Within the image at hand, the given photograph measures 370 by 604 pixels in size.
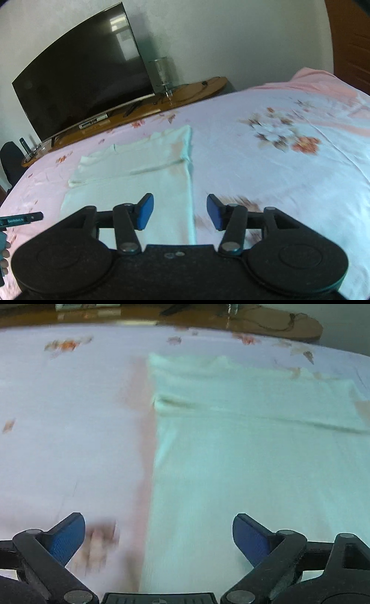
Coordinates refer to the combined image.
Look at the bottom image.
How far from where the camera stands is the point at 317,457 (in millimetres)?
322

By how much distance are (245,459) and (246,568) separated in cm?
12.9

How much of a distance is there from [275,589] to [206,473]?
0.705 ft

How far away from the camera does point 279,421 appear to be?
365 millimetres

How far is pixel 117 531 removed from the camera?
22.9cm

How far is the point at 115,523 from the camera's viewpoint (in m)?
0.234

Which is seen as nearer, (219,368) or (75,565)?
(75,565)

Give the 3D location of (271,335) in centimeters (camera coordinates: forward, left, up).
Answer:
(87.8, -30.9, 41.3)

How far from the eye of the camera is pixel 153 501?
25.4 cm

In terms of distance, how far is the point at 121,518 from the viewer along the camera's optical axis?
0.239 m

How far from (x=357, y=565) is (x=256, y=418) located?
0.302 m

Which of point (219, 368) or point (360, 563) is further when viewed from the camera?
point (219, 368)

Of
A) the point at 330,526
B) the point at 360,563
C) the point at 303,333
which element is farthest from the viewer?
the point at 303,333

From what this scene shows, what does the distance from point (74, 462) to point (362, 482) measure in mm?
344

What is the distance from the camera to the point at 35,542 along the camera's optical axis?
0.084 metres

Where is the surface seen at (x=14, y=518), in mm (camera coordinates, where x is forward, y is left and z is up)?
(219, 158, -62)

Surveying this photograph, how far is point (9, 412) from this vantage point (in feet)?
1.073
